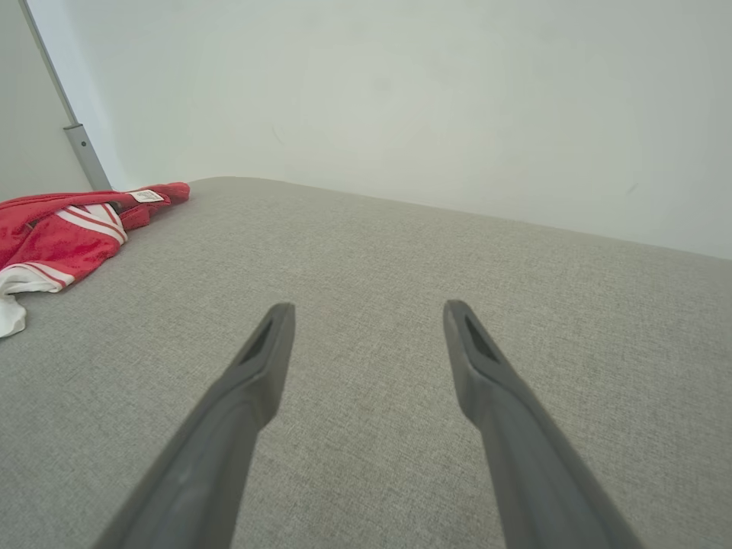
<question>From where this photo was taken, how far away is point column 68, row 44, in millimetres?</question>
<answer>Around 802 mm.</answer>
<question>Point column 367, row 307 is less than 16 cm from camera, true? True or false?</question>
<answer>False</answer>
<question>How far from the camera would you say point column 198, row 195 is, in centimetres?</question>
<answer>The camera is 47.8 cm from point column 198, row 195.</answer>
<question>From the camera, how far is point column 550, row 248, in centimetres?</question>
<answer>It's roughly 31.1 cm from the lens.</answer>
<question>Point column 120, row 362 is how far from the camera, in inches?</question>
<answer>Looks like 9.4 in.</answer>
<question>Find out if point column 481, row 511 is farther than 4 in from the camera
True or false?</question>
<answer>True</answer>
